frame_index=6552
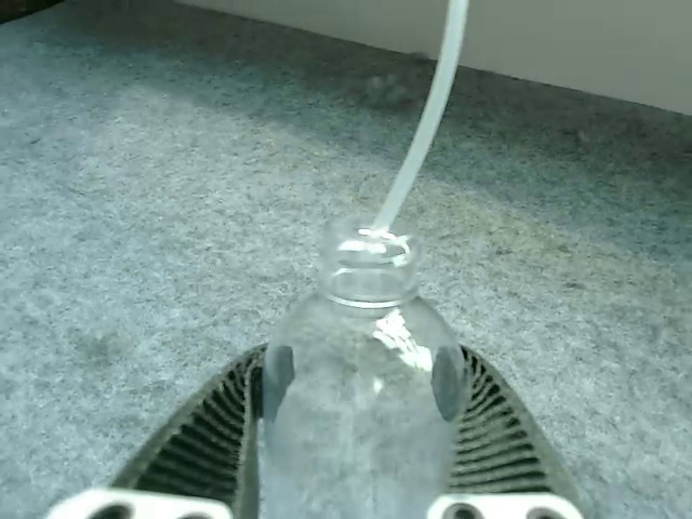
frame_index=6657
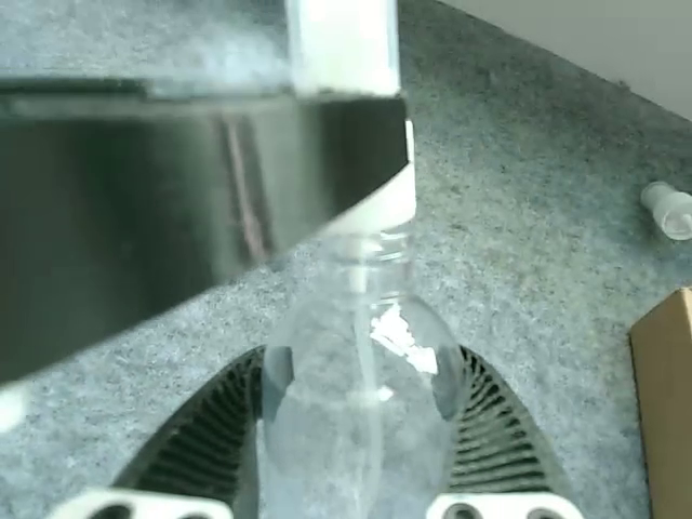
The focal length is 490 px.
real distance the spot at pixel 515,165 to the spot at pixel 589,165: 0.05 meters.
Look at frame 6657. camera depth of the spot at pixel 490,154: 0.31 meters.
